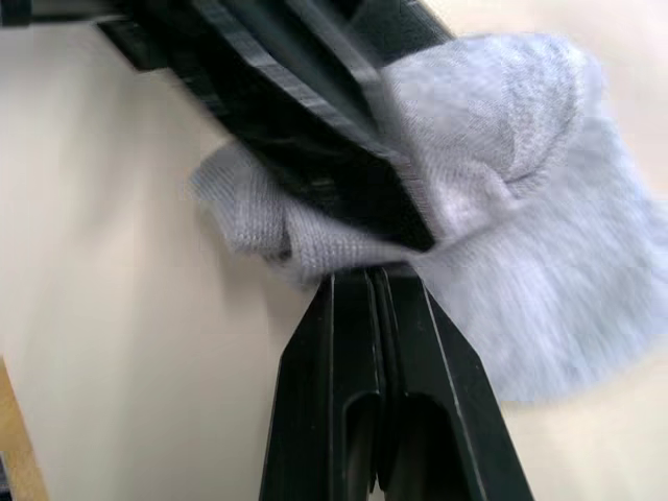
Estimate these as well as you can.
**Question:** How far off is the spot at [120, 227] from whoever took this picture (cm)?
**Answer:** about 11.3 cm

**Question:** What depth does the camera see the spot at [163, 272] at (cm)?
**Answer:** about 10.4 cm

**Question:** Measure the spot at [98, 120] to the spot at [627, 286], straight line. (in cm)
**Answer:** about 16.1 cm

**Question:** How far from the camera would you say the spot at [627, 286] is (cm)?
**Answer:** about 9.6 cm

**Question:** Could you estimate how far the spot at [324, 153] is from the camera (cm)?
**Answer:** about 6.9 cm

